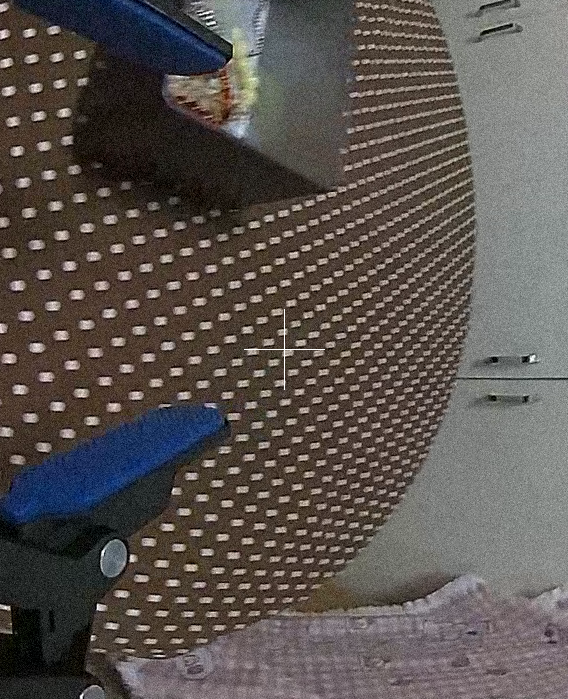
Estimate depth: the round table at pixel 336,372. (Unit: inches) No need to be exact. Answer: 13
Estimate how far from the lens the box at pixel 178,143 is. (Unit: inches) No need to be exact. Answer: 7
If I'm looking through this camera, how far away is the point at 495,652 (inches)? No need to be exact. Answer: 30
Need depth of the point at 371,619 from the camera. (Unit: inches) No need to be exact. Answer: 37
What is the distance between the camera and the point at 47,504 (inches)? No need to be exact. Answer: 3
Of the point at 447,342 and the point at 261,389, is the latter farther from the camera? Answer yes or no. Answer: No.
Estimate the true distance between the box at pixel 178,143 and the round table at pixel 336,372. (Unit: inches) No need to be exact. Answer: 7
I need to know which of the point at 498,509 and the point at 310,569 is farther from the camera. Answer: point at 498,509
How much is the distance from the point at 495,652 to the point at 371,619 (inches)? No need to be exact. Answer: 10
